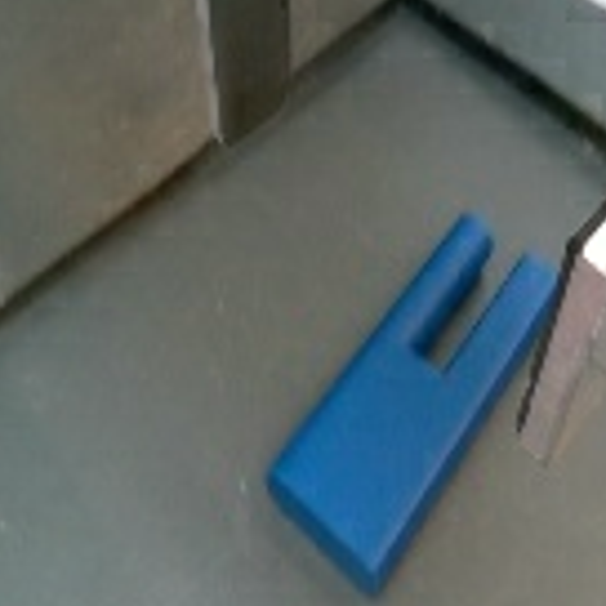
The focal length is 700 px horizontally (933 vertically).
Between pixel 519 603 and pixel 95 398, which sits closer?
pixel 519 603

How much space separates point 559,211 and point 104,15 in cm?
16.9

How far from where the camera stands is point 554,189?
263 mm

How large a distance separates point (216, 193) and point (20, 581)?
123 mm

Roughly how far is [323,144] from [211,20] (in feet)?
0.413

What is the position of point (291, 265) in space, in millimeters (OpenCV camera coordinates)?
(-4, -9, 246)

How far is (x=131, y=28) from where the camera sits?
0.251 meters

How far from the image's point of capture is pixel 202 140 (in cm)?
26.4

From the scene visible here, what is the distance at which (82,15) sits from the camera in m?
0.242

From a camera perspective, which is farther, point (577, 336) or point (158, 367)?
point (158, 367)

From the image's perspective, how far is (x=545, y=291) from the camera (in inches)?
8.61

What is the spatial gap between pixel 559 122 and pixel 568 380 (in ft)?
0.611

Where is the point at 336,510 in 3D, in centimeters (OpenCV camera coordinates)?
(0.9, 4.1, 18.2)

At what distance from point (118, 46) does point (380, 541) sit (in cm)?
15.6

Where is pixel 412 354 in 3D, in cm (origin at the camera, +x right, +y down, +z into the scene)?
(3.3, 1.2, 20.8)

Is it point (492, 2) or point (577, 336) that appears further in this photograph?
point (492, 2)

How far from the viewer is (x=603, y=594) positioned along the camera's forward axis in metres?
0.184

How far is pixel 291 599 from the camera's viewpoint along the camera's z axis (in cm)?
18.6

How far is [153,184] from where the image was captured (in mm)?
254

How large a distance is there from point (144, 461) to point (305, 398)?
0.165ft

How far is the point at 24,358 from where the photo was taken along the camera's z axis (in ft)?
0.744

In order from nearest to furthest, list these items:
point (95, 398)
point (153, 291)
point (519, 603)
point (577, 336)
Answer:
point (577, 336), point (519, 603), point (95, 398), point (153, 291)

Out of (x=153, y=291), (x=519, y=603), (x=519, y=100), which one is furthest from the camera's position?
(x=519, y=100)
